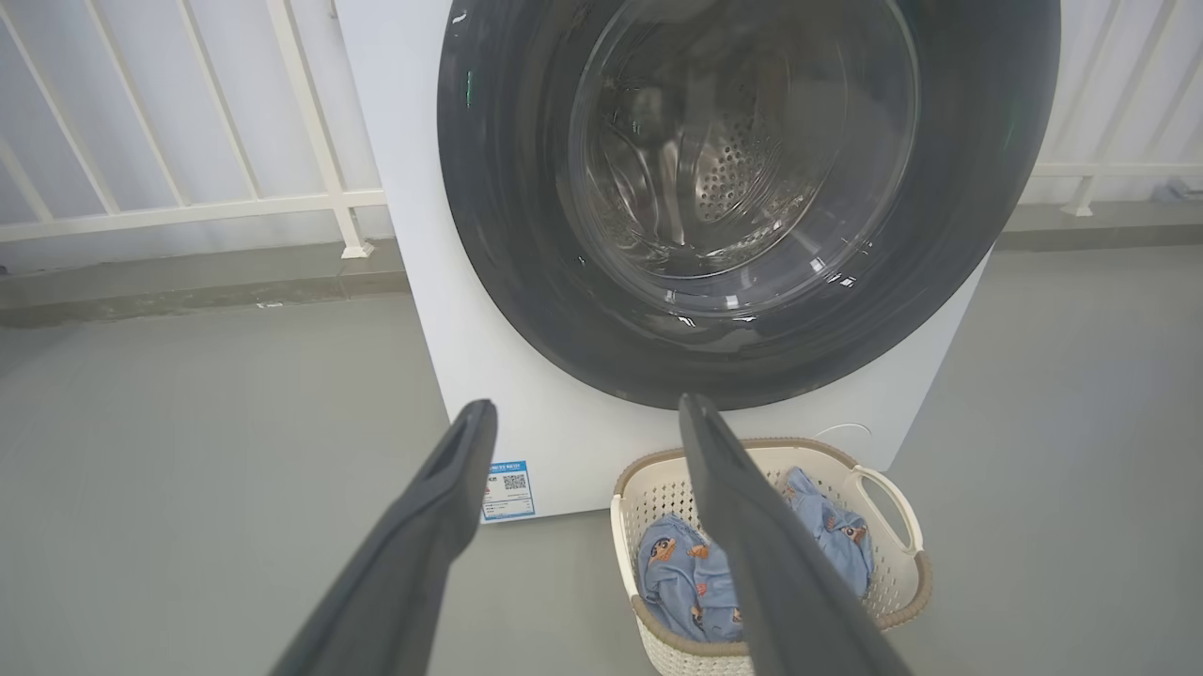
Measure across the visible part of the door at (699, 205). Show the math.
Physical size ≈ 46.6 cm
Edges: (449, 205), (1015, 205)
Apparent size = 1015 - 449 = 566 px
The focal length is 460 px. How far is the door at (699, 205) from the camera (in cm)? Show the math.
Depth = focal length * physical size / apparent size = 460 * 46.6 / 566 = 37.9 cm
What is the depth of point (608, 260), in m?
0.438
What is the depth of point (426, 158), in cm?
35.8
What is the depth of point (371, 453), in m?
0.722
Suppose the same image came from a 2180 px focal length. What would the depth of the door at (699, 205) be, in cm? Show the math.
Depth = focal length * physical size / apparent size = 2180 * 46.6 / 566 = 179.5 cm
